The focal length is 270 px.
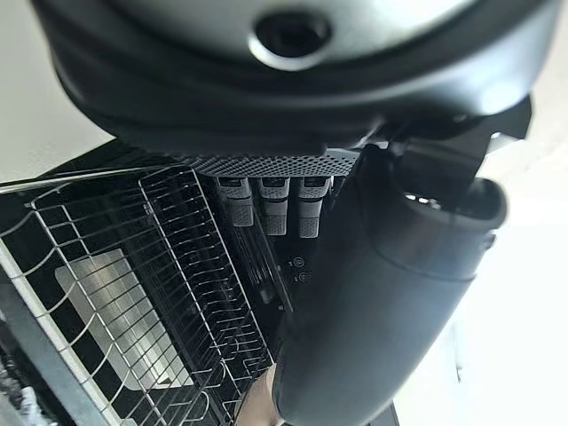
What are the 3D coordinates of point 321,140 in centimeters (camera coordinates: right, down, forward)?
(0.6, -1.9, 6.2)

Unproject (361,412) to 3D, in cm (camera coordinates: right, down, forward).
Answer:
(2.1, 6.1, 8.7)

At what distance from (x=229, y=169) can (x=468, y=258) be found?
0.077m

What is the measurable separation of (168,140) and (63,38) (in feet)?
0.080

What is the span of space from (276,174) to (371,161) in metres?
0.043

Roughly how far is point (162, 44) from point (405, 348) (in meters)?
0.091

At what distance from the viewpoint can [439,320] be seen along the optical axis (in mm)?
73

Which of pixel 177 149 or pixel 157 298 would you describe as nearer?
pixel 177 149

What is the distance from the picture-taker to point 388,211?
63mm

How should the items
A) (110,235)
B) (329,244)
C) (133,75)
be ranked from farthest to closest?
1. (110,235)
2. (329,244)
3. (133,75)

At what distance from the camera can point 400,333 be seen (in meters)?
0.074

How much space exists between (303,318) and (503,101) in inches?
2.89

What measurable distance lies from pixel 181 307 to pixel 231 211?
0.444 m

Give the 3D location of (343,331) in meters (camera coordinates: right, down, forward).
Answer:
(0.013, 0.031, 0.077)

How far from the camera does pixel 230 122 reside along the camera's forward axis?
5.9 centimetres

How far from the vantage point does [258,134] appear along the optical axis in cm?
6.2

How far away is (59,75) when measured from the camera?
55 mm

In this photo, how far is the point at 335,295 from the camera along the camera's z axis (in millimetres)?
76

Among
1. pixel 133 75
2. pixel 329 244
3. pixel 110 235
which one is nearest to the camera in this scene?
pixel 133 75

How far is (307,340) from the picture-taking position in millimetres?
85

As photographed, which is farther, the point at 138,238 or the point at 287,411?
the point at 138,238

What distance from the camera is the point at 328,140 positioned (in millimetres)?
62
